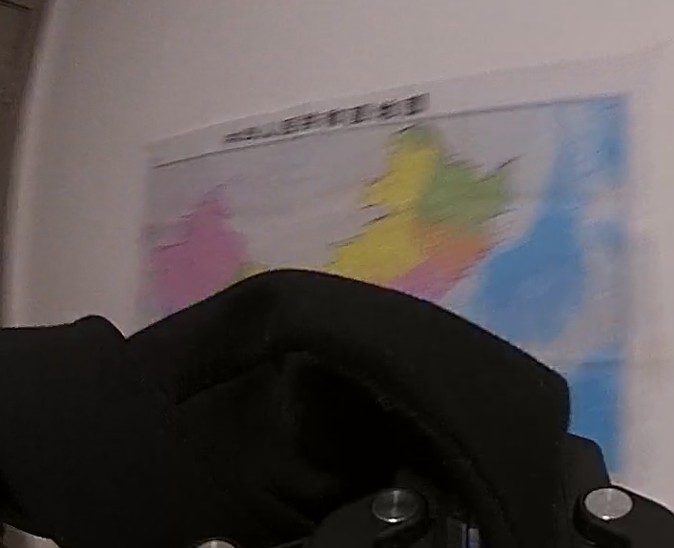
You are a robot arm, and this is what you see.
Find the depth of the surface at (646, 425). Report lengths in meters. approx. 0.546 meters
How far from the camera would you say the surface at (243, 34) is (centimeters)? approx. 103.1 centimeters
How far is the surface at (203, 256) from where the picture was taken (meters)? approx. 1.039 meters
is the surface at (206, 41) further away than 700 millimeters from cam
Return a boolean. true
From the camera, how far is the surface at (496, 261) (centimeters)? approx. 67.2 centimeters
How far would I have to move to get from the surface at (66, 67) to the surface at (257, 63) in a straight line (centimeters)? approx. 99.4 centimeters
